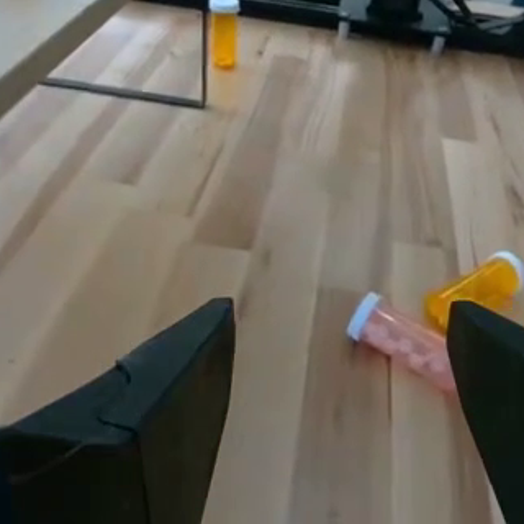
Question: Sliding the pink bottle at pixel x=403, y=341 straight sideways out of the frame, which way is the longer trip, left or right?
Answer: Left

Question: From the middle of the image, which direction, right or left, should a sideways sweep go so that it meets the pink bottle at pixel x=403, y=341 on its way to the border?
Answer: Right

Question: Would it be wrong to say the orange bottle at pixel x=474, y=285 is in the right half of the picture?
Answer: No

